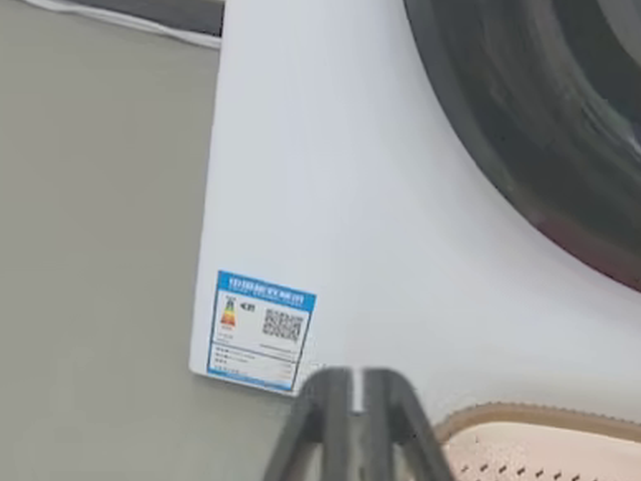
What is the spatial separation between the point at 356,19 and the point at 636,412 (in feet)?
1.158

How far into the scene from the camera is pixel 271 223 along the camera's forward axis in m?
0.521

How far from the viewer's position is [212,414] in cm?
61.7

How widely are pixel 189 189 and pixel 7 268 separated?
0.184m

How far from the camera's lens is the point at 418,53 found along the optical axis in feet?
1.320

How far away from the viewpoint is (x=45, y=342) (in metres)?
0.639

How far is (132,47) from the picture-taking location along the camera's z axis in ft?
3.098

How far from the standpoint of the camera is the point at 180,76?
3.010 feet

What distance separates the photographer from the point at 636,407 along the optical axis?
564mm

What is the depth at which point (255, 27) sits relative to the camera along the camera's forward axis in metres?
0.433

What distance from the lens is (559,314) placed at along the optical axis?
20.51 inches

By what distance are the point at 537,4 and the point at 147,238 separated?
1.479 ft

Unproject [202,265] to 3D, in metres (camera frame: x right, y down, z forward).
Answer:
(-0.081, 0.017, 0.561)

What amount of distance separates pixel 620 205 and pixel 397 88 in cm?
13.7

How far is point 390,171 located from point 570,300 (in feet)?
0.486

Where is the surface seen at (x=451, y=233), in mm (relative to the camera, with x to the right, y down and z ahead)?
(80, -5, 494)

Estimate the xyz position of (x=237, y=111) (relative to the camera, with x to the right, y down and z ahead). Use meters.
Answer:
(-0.048, -0.075, 0.472)

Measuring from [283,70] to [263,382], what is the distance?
0.908 ft
